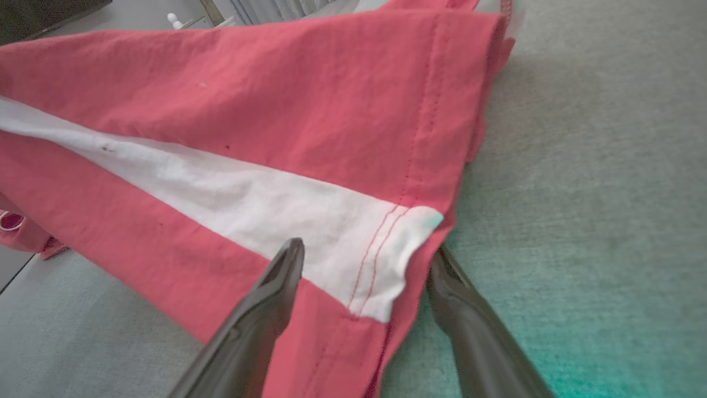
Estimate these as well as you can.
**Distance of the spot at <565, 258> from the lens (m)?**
0.093 meters.

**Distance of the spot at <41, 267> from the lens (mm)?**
About 320 millimeters from the camera.

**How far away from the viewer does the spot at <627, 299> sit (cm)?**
Looks like 7.9 centimeters.

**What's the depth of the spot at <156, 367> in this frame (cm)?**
Around 14.3 centimeters.

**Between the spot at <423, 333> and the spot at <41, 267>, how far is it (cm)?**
44.1 centimeters

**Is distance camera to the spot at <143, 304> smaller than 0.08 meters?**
No

